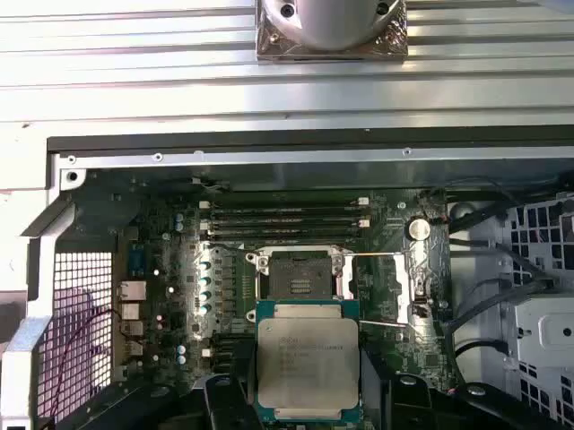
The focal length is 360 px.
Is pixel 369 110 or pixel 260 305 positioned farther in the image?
pixel 369 110

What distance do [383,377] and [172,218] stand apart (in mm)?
274

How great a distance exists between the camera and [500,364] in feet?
1.120

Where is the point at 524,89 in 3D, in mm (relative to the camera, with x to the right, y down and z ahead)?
(249, -135, 366)

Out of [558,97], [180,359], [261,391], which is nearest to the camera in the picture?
[261,391]

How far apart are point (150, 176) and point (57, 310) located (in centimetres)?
11.2

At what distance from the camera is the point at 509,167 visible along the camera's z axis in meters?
0.278

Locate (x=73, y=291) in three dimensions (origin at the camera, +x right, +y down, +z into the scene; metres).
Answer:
(-0.150, 0.052, 0.251)

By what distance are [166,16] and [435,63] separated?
290mm

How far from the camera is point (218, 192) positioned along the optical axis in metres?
0.345

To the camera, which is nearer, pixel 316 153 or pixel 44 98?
pixel 316 153

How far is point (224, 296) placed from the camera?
0.333 metres

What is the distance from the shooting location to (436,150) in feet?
0.640

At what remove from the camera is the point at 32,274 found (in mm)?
209

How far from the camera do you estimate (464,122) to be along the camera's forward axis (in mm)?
366

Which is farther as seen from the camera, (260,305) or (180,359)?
(180,359)

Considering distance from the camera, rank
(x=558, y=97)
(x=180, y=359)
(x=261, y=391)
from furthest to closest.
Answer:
(x=558, y=97) → (x=180, y=359) → (x=261, y=391)

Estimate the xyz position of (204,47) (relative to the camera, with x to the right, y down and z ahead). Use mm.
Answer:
(-85, -183, 375)

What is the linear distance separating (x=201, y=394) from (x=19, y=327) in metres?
0.156

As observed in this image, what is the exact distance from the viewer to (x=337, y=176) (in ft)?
0.964

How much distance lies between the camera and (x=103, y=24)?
37.7 centimetres

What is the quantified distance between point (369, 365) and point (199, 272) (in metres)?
0.235

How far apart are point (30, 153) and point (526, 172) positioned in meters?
0.355
